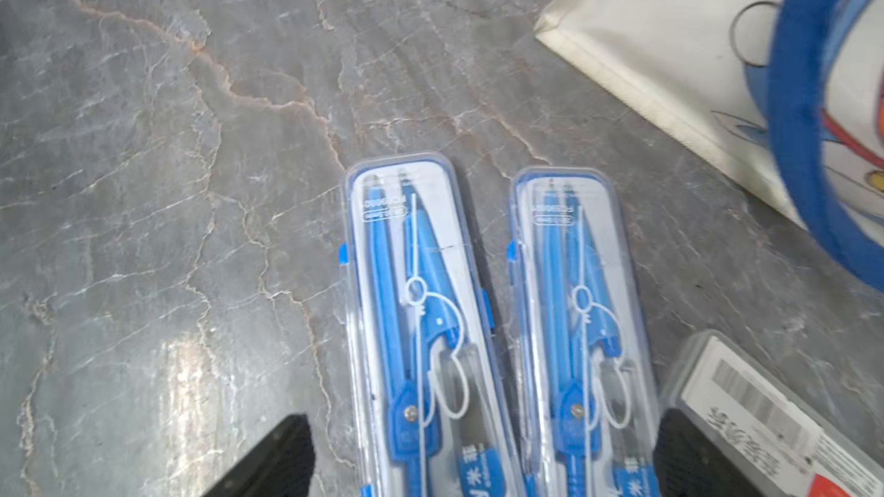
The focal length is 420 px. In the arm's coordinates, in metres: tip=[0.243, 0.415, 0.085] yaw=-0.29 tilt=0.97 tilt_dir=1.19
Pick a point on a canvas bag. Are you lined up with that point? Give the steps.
Canvas bag: pixel (676, 7)
Where the gripper would land, going straight down: (455, 445)
Offset right in the picture ~ 0.085 m
Offset up in the picture ~ 0.156 m
Picture right, in the arm's axes = (cos(yaw), sin(yaw)) = (cos(-0.29), sin(-0.29)) = (0.958, -0.286)
Picture up, in the arm's axes = (-sin(yaw), cos(yaw)) = (0.286, 0.958)
Move = offset right * picture right + offset up * picture up = 0.085 * (0.958, -0.286) + 0.156 * (0.286, 0.958) = (0.126, 0.125) m
New position = tip + move = (0.243, 0.415) + (0.126, 0.125) = (0.369, 0.540) m
Length of the move = sqrt(0.126**2 + 0.125**2) = 0.177 m
Lined up (within 0.02 m)? 0.177 >= 0.02, so no
